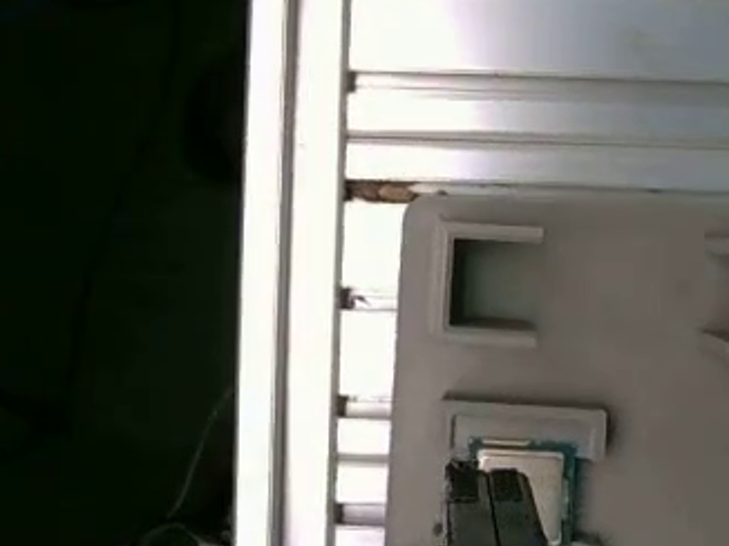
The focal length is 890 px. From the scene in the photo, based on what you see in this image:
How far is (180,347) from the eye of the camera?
3.980 feet

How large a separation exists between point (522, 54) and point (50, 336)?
1.044 meters

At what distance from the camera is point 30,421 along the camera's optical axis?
1.246 meters

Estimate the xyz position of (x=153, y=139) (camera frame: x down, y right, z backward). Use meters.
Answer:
(-0.178, -0.278, -1.197)

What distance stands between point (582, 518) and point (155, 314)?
96.4 cm

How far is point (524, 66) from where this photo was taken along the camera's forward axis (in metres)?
0.319

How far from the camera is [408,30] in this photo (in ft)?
1.063

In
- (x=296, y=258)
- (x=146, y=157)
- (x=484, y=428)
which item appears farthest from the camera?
(x=146, y=157)

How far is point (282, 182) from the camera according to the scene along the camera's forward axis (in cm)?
33.0

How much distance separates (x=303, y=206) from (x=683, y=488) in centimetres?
17.2

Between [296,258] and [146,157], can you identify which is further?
[146,157]

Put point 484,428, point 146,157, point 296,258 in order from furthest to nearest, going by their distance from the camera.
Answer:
point 146,157
point 296,258
point 484,428

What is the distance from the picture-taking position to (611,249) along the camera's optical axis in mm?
313

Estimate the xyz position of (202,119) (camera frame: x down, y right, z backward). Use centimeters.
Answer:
(-20.3, -21.2, -118.7)

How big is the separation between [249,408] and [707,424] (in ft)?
0.549

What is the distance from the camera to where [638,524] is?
0.316 m

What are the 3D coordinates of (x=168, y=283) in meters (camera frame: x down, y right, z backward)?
(0.012, -0.257, -1.209)

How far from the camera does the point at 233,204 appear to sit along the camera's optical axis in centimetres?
119.0

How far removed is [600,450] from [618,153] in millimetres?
107

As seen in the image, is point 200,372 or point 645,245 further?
point 200,372

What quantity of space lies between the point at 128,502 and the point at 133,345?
0.211 metres

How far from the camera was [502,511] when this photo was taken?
0.491 feet

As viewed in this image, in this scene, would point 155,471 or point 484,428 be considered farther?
point 155,471
